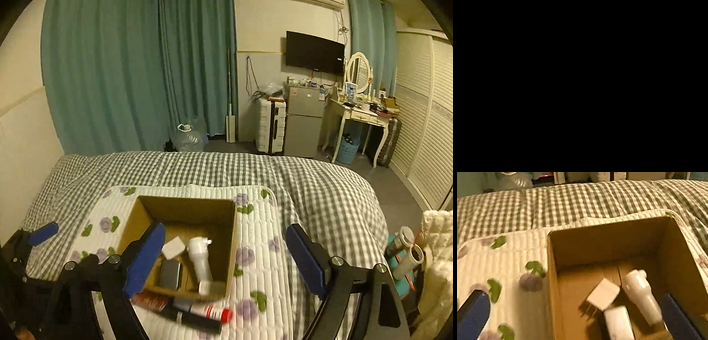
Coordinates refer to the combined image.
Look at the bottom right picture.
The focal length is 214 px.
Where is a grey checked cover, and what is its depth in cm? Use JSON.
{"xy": [618, 198], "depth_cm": 57.2}
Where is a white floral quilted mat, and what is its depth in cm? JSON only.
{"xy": [499, 265], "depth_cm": 42.1}
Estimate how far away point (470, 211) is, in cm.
55.1
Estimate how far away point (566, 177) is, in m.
2.34
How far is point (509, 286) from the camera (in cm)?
38.8
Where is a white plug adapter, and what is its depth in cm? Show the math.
Position in the image: (603, 294)
Opposite edges: (594, 288), (613, 301)
Apparent span = √((613 - 594)² + (301 - 288)²) = 23 px
Actual span ≈ 4.0 cm
Depth = focal length · actual span / apparent span = 214 · 4.0 / 23 = 37.2 cm
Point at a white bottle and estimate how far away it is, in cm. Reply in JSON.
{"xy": [641, 296], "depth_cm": 33.6}
